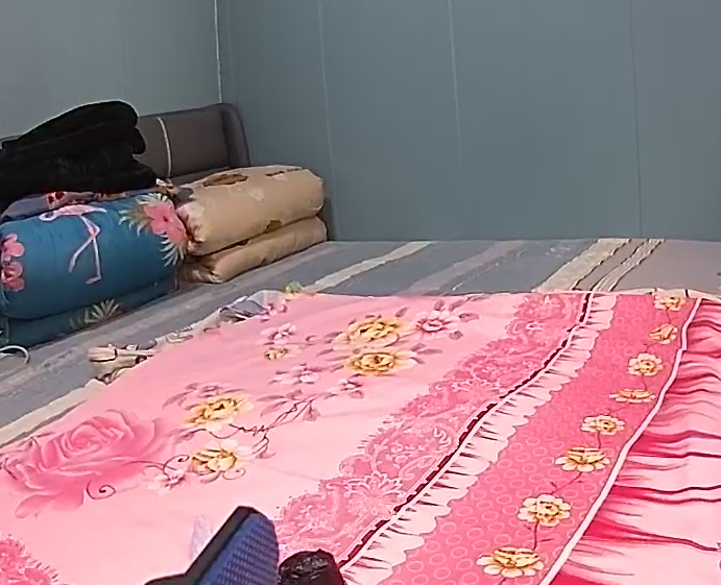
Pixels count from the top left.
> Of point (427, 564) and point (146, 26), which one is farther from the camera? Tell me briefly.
Of point (146, 26) and point (427, 564), the more remote from the camera is point (146, 26).
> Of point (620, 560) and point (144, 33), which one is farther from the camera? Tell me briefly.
Of point (144, 33) and point (620, 560), the more remote from the camera is point (144, 33).
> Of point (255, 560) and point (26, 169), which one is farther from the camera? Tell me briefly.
Of point (26, 169) and point (255, 560), the more remote from the camera is point (26, 169).
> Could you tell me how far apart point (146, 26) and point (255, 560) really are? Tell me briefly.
Going straight from point (146, 26) to point (255, 560) covers 283.7 cm.
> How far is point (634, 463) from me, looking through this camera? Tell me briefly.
The estimated depth of point (634, 463) from the camera is 59.6 cm.
